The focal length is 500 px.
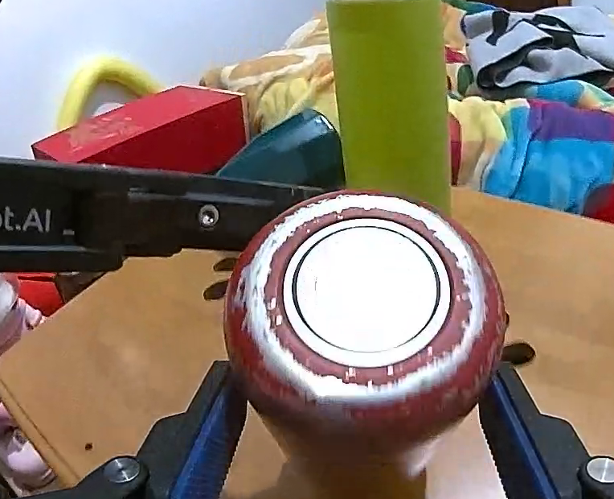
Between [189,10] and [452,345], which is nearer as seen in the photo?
[452,345]

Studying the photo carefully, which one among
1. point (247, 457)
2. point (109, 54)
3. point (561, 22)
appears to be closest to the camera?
point (247, 457)

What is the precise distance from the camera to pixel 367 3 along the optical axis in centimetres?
22.0

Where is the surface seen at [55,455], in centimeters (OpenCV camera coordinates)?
(-13.9, 11.0, 22.8)

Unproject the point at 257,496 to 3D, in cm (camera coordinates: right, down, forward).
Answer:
(-2.3, 10.6, 19.6)

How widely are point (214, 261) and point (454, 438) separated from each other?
0.691ft

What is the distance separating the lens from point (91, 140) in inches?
23.24

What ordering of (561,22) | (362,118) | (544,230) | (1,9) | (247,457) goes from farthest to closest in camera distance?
1. (1,9)
2. (561,22)
3. (544,230)
4. (362,118)
5. (247,457)

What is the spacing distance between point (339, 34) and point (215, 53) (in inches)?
61.83

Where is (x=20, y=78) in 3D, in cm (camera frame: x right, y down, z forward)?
(-78.2, -45.3, 112.4)

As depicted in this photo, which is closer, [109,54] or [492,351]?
[492,351]

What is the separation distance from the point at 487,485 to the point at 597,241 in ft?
0.66

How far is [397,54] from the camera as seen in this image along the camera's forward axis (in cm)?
23.2

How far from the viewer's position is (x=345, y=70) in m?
0.25

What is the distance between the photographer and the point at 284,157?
1.119 feet

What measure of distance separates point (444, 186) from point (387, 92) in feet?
0.23

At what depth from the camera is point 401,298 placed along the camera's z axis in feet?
0.32

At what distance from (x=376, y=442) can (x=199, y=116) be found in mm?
613

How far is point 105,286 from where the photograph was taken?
1.143 ft

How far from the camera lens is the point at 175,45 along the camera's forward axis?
4.961 feet

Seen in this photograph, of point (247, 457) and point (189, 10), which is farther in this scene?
point (189, 10)

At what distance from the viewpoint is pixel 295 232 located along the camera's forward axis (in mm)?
108

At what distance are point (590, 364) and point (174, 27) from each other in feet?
5.28
